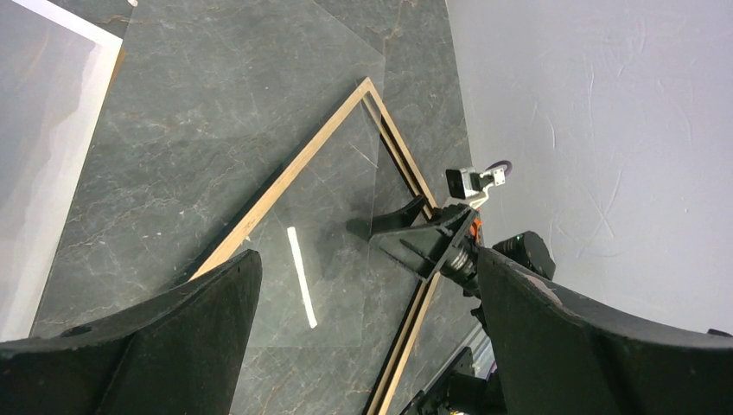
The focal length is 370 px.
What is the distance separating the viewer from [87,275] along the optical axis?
27.2 centimetres

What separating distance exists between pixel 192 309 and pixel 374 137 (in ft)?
1.583

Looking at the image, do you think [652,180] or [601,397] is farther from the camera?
[652,180]

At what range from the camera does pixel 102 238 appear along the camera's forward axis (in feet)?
0.918

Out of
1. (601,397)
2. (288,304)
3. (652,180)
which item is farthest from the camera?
(652,180)

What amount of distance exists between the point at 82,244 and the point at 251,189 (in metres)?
0.151

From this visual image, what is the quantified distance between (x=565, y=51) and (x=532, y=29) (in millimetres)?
78

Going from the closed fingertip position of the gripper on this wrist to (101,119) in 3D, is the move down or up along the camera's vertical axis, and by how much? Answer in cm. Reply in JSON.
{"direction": "up", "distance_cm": 8.7}

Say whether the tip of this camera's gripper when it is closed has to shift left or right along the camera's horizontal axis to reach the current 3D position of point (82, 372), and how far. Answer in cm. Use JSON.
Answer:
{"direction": "left", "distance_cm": 4.3}

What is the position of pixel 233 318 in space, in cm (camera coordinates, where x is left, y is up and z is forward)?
(4.4, -3.5, 11.8)

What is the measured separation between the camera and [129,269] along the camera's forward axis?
0.960 ft

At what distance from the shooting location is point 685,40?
607 mm

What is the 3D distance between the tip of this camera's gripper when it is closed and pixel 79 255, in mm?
242

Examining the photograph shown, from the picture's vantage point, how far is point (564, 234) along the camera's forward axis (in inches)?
30.71

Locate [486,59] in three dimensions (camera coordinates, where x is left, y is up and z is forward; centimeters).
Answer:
(-24.2, 31.9, 79.3)

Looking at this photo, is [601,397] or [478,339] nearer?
[601,397]

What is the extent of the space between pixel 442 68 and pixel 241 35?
1.524 feet

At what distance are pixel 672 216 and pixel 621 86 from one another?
0.827 ft

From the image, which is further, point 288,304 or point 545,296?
point 288,304

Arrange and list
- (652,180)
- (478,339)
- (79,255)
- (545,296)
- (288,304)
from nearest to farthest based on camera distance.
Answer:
(545,296) → (79,255) → (288,304) → (652,180) → (478,339)

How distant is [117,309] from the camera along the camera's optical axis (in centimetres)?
28.5

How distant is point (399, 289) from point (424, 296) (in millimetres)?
51

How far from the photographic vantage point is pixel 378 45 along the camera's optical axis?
1.892 ft

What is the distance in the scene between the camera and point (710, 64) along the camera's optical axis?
1.957ft

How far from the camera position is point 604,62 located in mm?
676

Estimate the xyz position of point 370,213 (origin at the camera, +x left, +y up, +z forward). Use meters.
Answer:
(0.003, -0.006, 0.536)

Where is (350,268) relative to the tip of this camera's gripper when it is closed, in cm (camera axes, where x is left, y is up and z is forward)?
(2.7, -6.1, 34.6)
